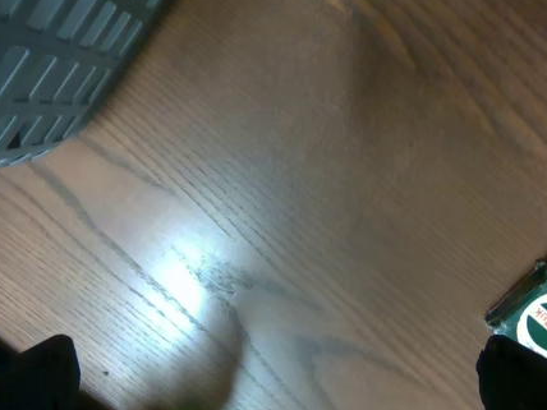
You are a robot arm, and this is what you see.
please estimate depth for the surface at column 116, row 318
Use mm. Number only. Answer: 344
Camera distance of the surface at column 120, row 91? Use mm. Number only. Answer: 315
Straight-line distance, the surface at column 0, row 259 to the surface at column 23, row 199? Use mm. Number only. Answer: 58
Distance of the surface at column 197, row 189 from the lens? Use mm. Number only. Answer: 322
